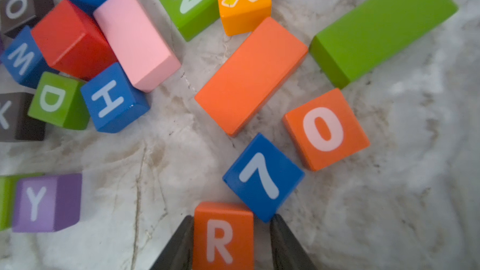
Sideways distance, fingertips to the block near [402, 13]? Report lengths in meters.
Right: 0.082m.
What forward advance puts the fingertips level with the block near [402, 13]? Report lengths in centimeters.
3.9cm.
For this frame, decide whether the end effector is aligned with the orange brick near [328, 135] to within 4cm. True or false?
False.
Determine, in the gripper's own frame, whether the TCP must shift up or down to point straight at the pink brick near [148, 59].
Up.
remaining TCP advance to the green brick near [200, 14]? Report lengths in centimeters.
6.0cm.
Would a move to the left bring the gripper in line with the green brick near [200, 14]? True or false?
True.
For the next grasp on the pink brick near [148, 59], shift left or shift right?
Left.
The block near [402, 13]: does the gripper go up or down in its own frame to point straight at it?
Up.
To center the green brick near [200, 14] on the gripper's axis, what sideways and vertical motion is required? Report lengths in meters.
Left: 0.021m and up: 0.094m.
